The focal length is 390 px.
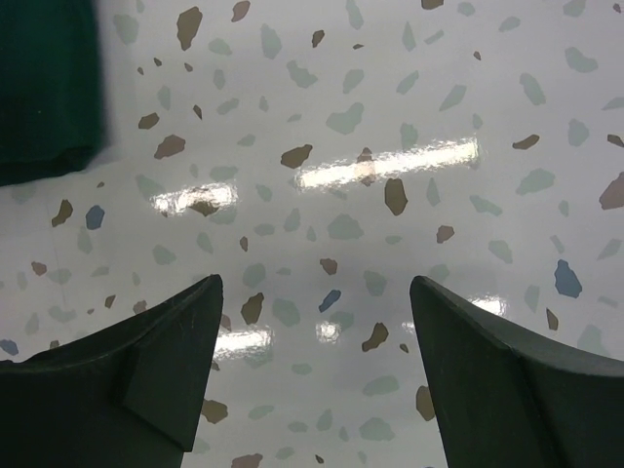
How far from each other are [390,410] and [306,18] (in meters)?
0.229

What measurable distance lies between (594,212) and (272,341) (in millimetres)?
191

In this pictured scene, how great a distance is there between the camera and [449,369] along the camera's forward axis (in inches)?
4.16

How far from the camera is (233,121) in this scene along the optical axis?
222 millimetres

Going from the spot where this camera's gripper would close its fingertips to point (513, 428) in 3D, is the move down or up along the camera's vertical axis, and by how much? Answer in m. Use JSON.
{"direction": "down", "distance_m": 0.018}

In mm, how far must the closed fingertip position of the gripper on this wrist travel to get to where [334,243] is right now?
72

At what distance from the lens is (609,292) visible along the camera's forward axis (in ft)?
0.667

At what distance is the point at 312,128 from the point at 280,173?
0.102ft

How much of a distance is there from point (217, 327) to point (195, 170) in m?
0.117

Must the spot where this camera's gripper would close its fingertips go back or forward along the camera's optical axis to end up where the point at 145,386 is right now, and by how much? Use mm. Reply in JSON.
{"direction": "back", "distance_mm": 66}

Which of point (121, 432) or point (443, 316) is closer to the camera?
point (121, 432)

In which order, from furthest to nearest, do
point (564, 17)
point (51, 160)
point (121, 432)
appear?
point (51, 160), point (564, 17), point (121, 432)

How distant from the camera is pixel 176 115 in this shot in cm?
22.5

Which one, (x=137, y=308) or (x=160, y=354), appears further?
(x=137, y=308)

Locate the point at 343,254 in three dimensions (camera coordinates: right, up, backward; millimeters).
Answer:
(13, -8, -218)

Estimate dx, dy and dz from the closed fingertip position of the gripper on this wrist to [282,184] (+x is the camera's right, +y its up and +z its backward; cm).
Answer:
(-2.0, 5.0, -7.1)

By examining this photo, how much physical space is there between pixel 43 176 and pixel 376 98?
0.209m

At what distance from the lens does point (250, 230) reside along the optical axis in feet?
0.735

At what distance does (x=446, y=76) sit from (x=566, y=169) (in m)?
0.081

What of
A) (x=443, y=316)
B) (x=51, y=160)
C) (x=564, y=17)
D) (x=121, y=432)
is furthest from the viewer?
(x=51, y=160)

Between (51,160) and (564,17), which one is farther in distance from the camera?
(51,160)

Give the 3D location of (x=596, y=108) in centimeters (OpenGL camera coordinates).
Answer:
(14.5, 6.9, -19.9)

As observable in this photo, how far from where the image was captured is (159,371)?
0.299ft

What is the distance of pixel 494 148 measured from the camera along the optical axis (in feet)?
0.677

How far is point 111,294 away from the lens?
0.776 ft

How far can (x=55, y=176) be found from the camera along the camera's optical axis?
0.774 feet

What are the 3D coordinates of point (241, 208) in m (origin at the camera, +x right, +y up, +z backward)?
(-0.046, 0.019, -0.224)
